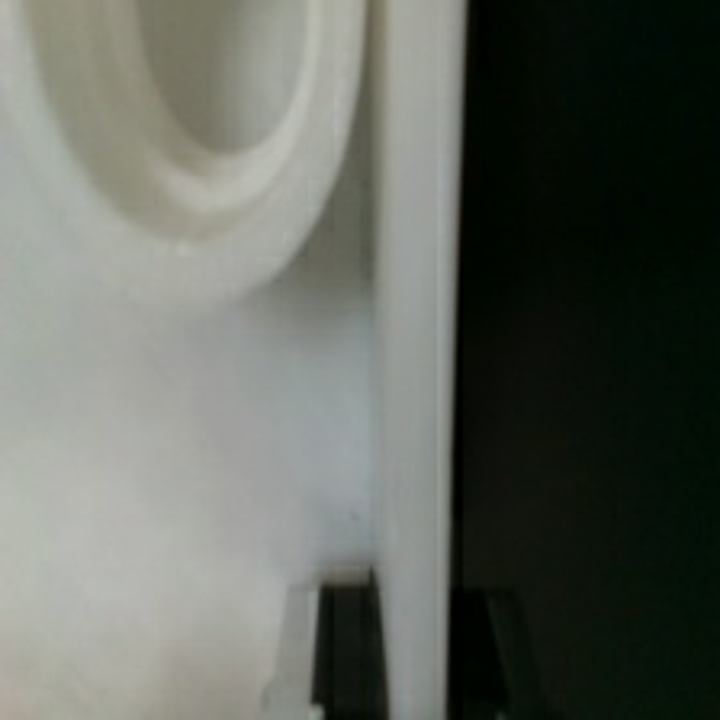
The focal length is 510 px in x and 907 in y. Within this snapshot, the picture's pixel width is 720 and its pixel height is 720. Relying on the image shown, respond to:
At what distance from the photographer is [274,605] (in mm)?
109

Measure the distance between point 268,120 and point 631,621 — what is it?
92 millimetres

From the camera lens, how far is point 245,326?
0.099 meters

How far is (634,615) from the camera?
106mm

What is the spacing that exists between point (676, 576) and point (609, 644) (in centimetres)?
1.6

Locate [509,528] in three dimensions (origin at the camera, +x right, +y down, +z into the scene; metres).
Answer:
(0.028, 0.019, 0.099)

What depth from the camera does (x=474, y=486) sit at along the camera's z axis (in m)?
0.097

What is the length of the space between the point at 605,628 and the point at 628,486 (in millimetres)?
18

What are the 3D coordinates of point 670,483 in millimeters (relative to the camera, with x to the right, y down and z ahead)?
(60, 14, 101)

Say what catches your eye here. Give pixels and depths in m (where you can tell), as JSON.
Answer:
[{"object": "panel", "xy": [146, 451]}, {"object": "round socket", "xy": [226, 130], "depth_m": 0.090}]

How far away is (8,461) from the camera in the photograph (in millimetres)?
100

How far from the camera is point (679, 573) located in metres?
0.105

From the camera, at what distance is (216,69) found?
89 mm

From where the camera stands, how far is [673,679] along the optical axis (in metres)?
0.110
